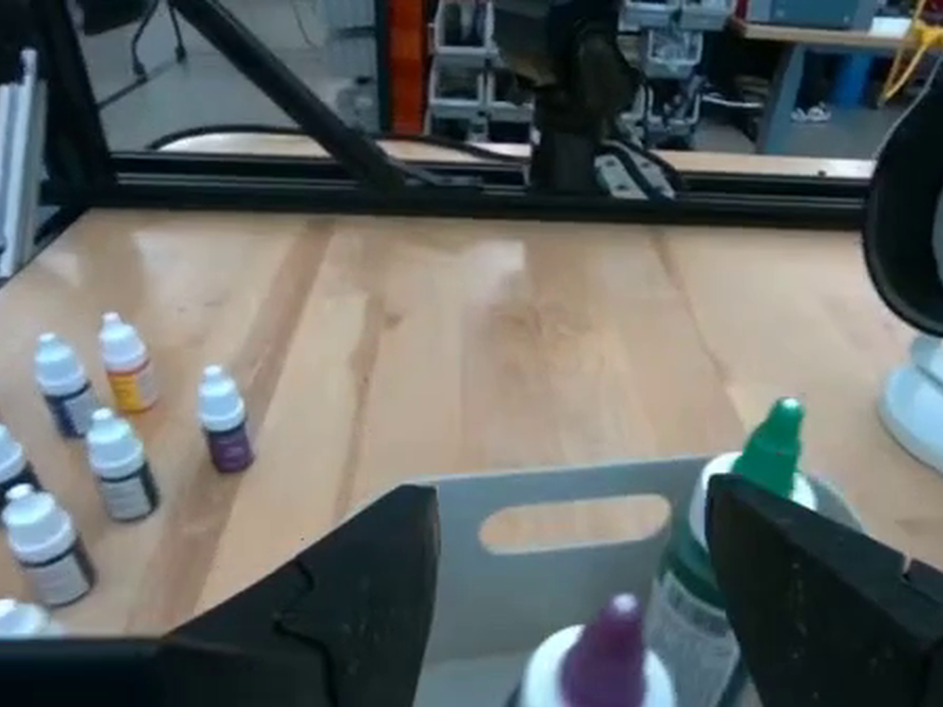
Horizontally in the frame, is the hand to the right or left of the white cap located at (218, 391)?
right
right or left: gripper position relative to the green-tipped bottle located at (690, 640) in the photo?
left
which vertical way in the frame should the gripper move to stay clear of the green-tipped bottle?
up
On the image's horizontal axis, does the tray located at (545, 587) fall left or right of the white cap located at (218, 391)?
right
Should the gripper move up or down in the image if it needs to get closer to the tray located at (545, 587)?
down
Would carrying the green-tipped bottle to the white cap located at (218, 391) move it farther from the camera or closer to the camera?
farther
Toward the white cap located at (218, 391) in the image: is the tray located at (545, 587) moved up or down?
up
